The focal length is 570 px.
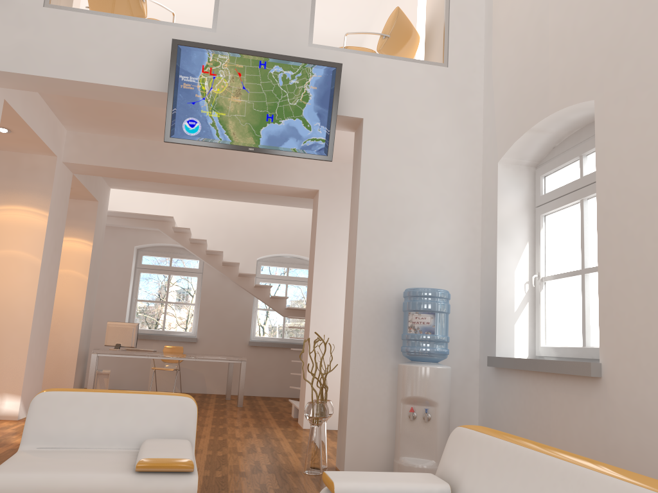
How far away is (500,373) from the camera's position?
4.46 m

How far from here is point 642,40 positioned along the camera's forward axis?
318 cm

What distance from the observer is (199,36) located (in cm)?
487

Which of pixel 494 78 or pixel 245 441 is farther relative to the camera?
pixel 245 441

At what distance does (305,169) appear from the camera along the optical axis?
7407mm

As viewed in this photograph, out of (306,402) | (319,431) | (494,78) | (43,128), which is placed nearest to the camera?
(319,431)

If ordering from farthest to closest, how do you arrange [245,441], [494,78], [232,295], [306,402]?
[232,295]
[306,402]
[245,441]
[494,78]

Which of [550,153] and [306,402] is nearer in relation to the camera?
[550,153]

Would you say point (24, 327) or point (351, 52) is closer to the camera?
point (351, 52)

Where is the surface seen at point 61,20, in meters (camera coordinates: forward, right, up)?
(4.68, -2.20, 1.86)

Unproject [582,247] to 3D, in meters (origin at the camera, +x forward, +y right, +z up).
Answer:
(4.12, 1.83, -0.01)

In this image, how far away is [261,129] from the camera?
4722 millimetres

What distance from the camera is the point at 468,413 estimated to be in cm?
475

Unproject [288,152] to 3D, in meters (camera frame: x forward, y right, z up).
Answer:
(4.76, -0.34, 0.79)

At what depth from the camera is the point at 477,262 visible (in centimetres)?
499

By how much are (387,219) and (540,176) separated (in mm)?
1327

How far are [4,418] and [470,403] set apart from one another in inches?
194

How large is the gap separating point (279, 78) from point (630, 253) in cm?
296

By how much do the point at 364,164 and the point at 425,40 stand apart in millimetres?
1375

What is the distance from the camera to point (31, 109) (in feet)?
18.9

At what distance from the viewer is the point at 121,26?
15.6ft

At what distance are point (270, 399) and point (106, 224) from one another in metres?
4.27

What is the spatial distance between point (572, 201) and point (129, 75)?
12.0 feet
